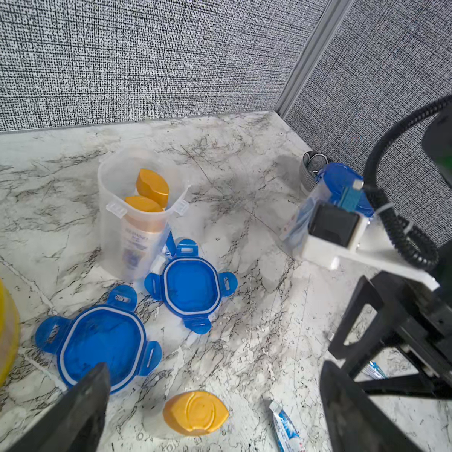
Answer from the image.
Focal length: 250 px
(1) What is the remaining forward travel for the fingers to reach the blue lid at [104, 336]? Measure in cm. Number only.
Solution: 13.1
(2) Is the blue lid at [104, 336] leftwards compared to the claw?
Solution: Yes
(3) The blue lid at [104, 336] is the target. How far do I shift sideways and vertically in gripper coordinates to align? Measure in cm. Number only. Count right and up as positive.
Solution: (-11.2, -12.9)
